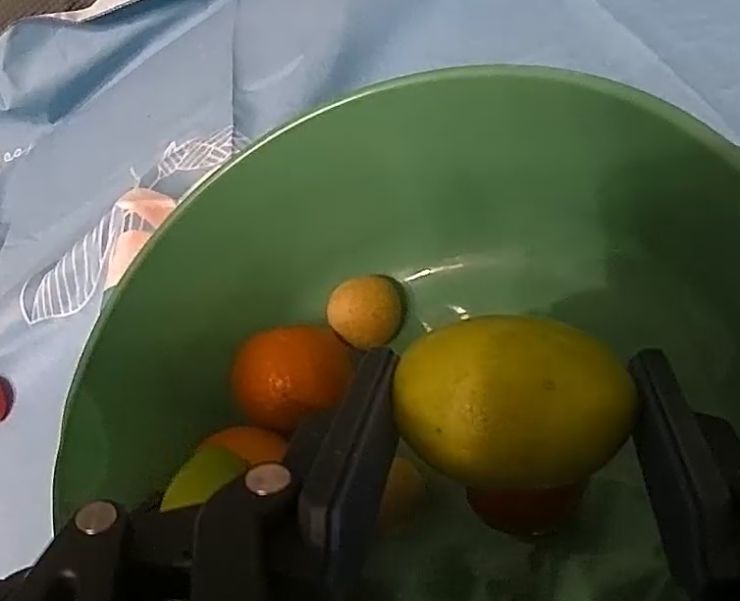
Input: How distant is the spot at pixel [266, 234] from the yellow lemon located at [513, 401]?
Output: approximately 13.0 cm
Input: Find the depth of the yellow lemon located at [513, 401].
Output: approximately 9.5 cm
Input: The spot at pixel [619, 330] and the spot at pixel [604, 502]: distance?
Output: approximately 5.4 cm
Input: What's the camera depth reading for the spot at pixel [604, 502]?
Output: approximately 15.8 cm
